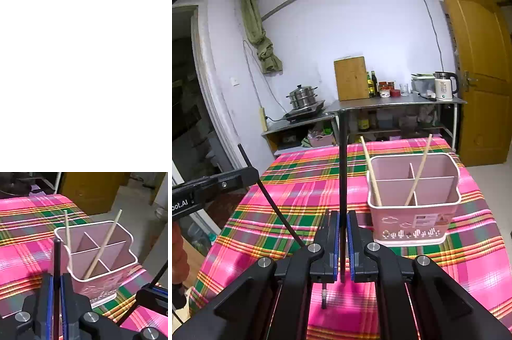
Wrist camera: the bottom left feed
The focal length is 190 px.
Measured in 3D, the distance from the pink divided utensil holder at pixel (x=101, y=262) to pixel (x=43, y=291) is 248 millimetres.
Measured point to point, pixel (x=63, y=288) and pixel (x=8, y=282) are 297 millimetres apart.
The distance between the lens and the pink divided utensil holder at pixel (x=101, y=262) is 345 millimetres.
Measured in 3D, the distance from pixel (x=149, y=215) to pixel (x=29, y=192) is 1912 millimetres.
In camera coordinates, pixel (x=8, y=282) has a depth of 369 millimetres.
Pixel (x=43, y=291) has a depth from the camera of 103 millimetres.
